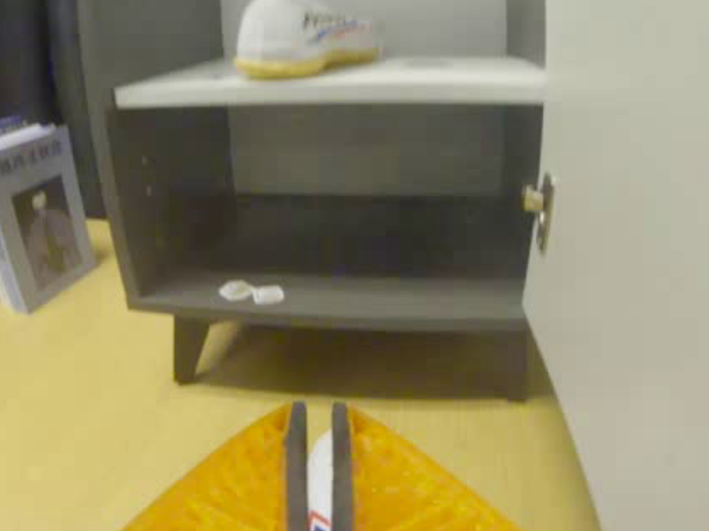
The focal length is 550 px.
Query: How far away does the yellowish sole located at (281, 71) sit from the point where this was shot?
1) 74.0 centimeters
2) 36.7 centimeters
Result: 2
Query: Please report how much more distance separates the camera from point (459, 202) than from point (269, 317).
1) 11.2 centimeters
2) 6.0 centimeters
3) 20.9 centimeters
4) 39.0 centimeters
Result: 3
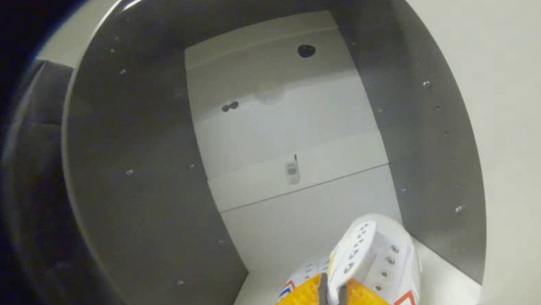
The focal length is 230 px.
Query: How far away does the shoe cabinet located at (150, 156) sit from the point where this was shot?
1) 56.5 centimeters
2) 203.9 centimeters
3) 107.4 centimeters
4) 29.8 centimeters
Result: 4
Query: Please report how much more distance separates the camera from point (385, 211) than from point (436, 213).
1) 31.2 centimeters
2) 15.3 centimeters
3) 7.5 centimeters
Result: 2
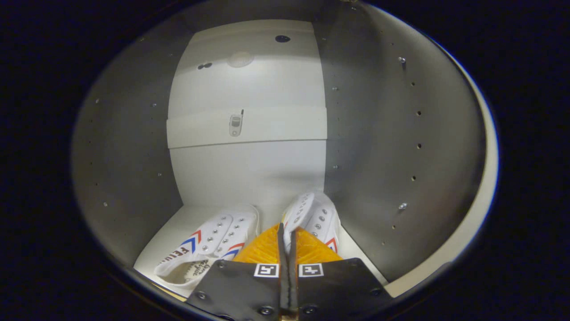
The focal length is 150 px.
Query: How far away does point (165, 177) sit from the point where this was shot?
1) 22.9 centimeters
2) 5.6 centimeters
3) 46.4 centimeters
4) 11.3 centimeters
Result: 1
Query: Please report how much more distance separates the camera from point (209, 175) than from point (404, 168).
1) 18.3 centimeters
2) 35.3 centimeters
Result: 1
